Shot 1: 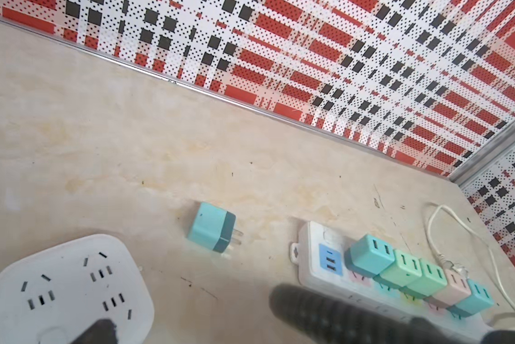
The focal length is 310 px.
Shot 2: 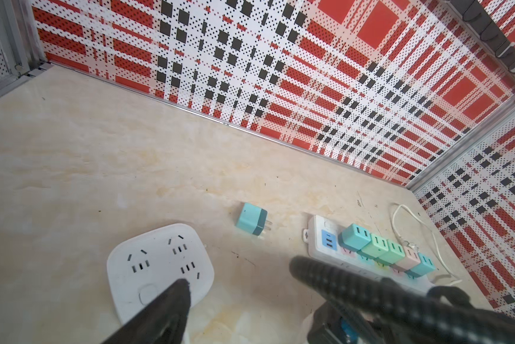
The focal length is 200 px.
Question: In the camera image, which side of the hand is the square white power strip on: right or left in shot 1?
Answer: left

